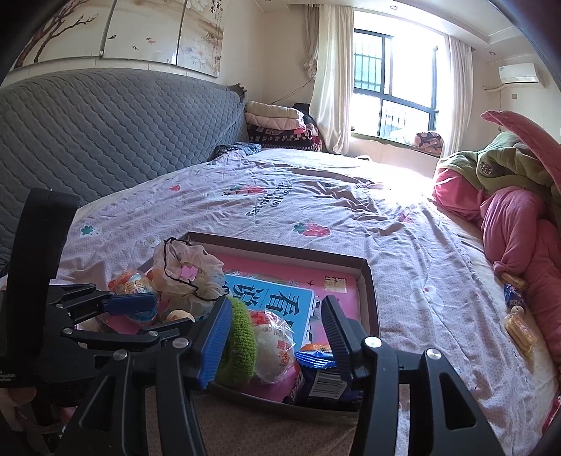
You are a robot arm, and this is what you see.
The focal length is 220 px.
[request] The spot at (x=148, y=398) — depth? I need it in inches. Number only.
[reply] 5.1
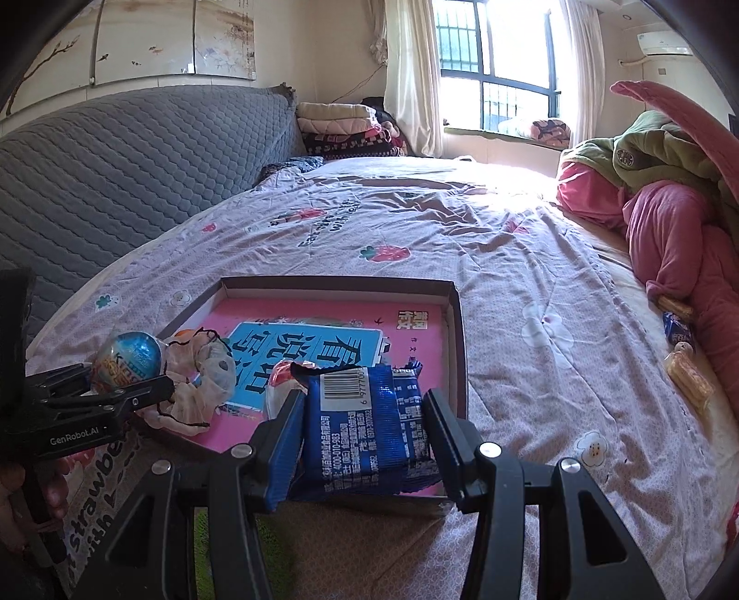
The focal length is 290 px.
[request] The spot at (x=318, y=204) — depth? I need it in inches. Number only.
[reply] 25.1
